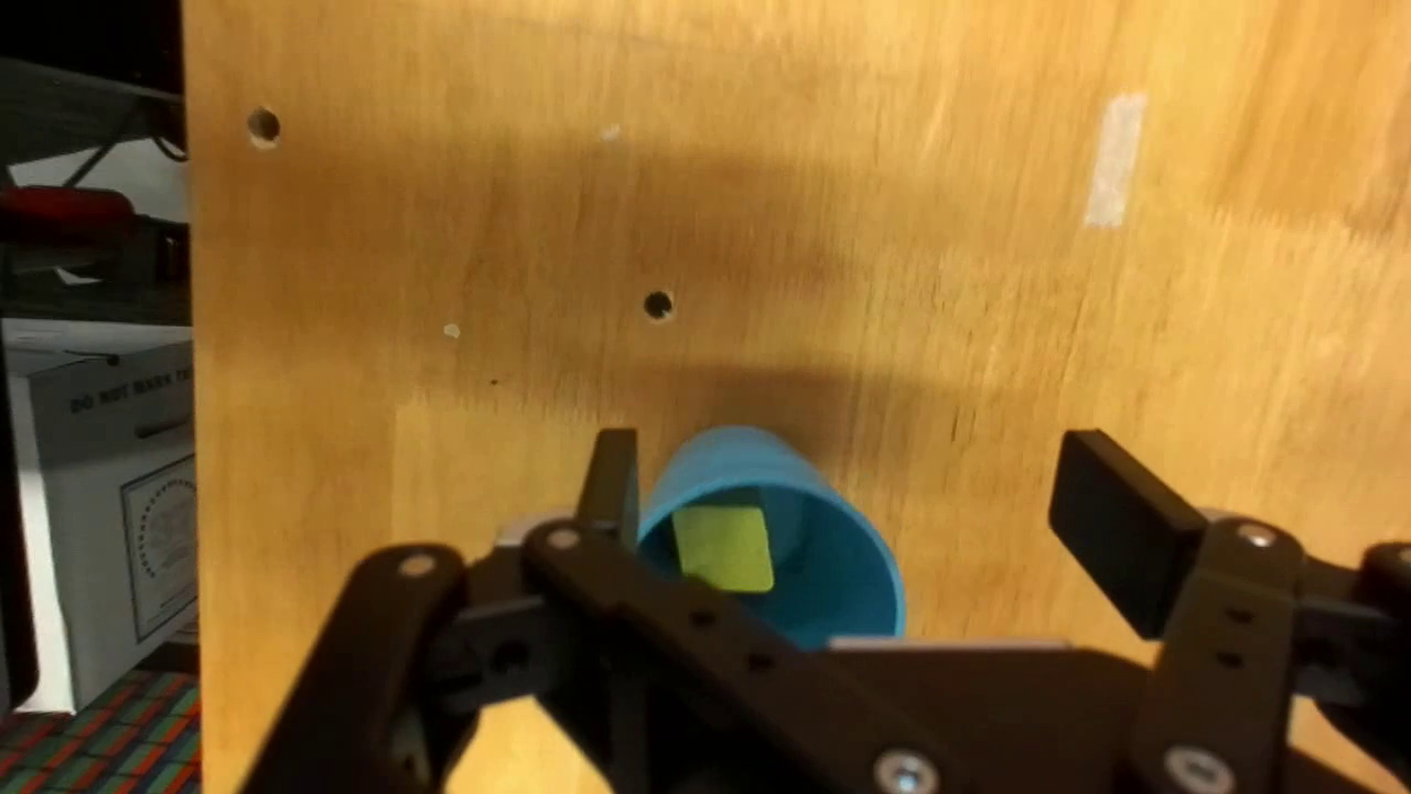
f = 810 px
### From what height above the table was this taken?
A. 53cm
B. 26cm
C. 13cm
B

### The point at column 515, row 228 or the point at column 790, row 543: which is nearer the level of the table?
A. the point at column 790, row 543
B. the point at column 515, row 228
B

